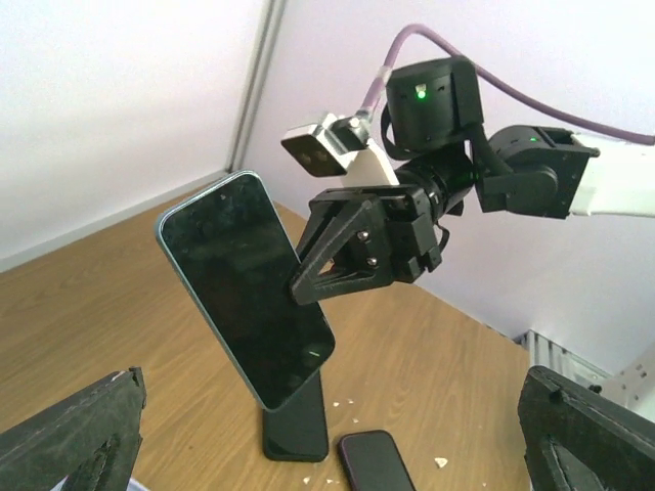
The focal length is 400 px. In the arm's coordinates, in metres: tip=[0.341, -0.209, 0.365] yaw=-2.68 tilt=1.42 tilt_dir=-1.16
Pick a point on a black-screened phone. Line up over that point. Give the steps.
Black-screened phone: pixel (294, 434)
Going straight down, the gripper lands: below the picture
Offset right in the picture ≈ 0.076 m
Offset up in the picture ≈ 0.196 m
Picture right, in the arm's axes = (cos(yaw), sin(yaw)) = (cos(-2.68), sin(-2.68)) = (-0.895, -0.445)
Picture up, in the arm's axes = (-sin(yaw), cos(yaw)) = (0.445, -0.895)
Move = offset right * picture right + offset up * picture up = 0.076 * (-0.895, -0.445) + 0.196 * (0.445, -0.895) = (0.019, -0.209) m
Target = tip + move = (0.341, -0.209) + (0.019, -0.209) = (0.360, -0.418) m
Distance to move = sqrt(0.019^2 + (-0.209)^2) = 0.210 m
Lined up already (within 0.02 m)? 0.210 >= 0.02, so no
